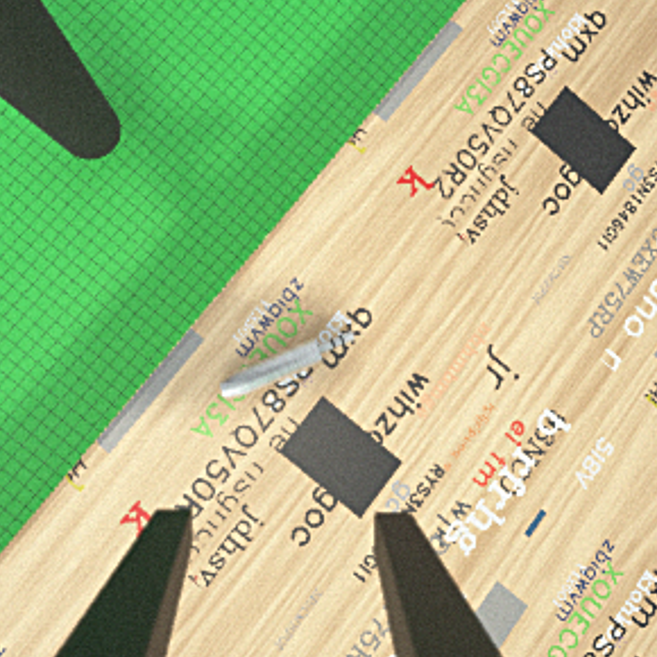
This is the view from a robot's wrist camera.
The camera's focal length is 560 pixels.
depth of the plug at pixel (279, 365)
From where the picture was taken, the plug at pixel (279, 365) is about 19.4 cm away.

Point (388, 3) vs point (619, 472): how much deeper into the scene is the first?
Seen from the camera, point (388, 3) lies further off than point (619, 472) by about 59.4 cm.

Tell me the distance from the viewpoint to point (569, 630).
Point (569, 630) sits 23.4 cm from the camera.

